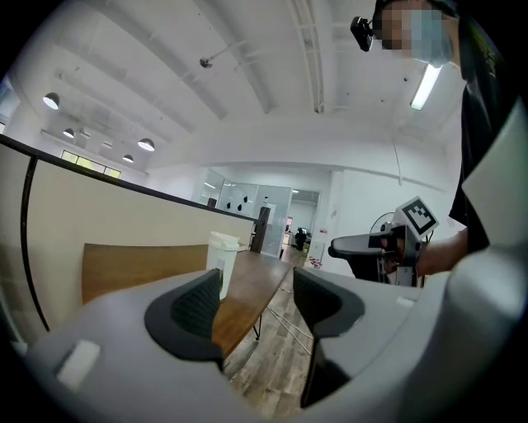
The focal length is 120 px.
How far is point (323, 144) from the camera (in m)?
1.928
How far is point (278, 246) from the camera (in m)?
3.804
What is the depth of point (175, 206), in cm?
62.5
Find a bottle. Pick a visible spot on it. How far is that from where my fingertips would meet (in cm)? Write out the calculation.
Where the fingertips would meet: pixel (270, 266), depth ≈ 11.0 cm
Bottle: pixel (223, 259), depth ≈ 30.6 cm
Ahead = object depth - fingertip depth = 30.6 - 11.0 = 19.6 cm
Right of the fingertips ≈ -10.6 cm
Down from the fingertips ≈ 7.7 cm
Total distance = √(ahead² + right² + down²) = √(19.6² + (-10.6)² + 7.7²) = 23.6 cm
